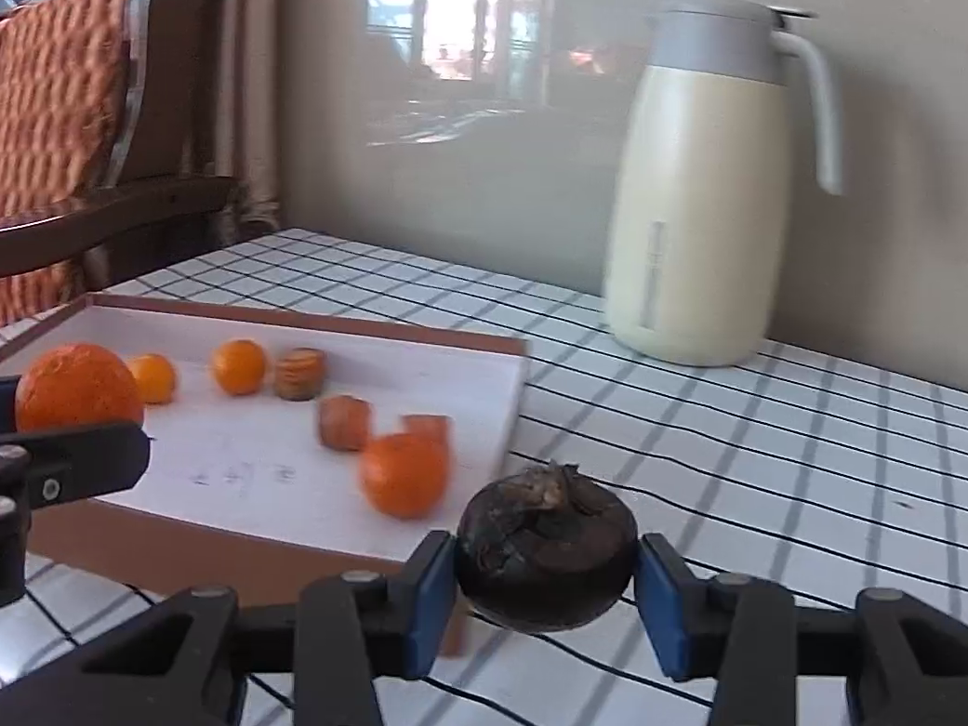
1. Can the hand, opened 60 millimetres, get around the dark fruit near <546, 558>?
Yes
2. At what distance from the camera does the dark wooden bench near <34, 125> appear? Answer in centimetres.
71.3 centimetres
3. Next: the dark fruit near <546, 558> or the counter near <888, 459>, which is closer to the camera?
The dark fruit
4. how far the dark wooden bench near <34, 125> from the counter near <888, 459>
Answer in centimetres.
105.3 centimetres
